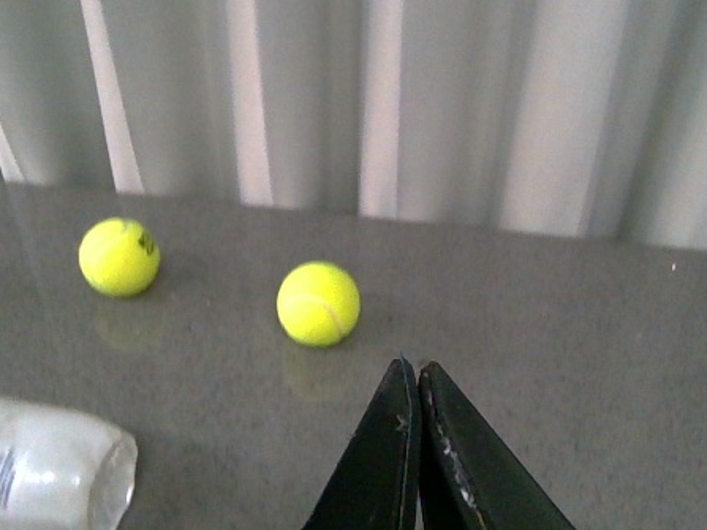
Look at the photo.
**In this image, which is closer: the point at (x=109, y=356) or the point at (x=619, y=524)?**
the point at (x=619, y=524)

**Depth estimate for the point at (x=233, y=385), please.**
approximately 0.49 metres

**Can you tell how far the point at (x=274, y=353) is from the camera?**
approximately 0.52 metres

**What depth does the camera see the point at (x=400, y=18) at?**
approximately 0.58 metres

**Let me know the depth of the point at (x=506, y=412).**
approximately 0.47 metres

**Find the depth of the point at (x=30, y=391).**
approximately 0.48 metres

